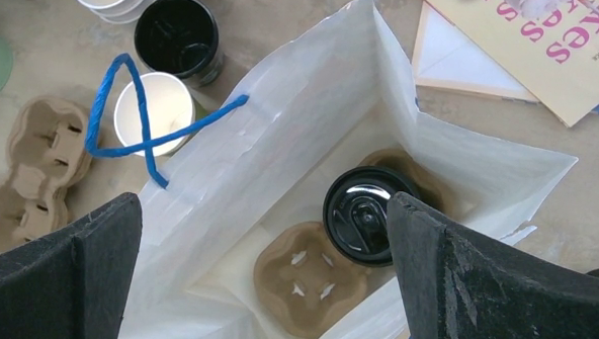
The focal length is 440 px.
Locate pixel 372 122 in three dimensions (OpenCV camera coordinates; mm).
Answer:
(83, -54, 511)

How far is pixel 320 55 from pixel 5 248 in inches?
18.72

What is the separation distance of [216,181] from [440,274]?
0.706 feet

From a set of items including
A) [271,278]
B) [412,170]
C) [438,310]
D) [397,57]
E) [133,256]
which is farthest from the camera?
[271,278]

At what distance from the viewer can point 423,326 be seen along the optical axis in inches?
4.70

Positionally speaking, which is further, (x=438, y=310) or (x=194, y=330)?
(x=194, y=330)

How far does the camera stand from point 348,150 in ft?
1.68

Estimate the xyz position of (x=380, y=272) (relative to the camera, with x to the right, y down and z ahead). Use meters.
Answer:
(0.086, 0.110, 0.479)

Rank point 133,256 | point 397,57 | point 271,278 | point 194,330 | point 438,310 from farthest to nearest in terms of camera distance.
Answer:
point 271,278, point 194,330, point 397,57, point 133,256, point 438,310

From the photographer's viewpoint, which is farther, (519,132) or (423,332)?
(519,132)

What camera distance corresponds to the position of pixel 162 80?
0.44 meters

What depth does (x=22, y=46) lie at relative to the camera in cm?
60.4

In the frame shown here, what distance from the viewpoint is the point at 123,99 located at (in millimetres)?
446

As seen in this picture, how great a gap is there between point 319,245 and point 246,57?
0.25m

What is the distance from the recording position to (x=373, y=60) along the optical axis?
1.126 ft

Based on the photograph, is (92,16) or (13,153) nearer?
(13,153)

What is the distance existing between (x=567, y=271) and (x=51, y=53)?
0.68 m

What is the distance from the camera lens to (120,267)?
125 mm

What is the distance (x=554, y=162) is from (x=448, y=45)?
0.32m

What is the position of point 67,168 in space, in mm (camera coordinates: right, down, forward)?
(-294, -1, 535)

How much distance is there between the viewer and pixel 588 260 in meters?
0.46

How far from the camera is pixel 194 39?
0.53m

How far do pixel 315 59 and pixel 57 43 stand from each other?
48.7cm
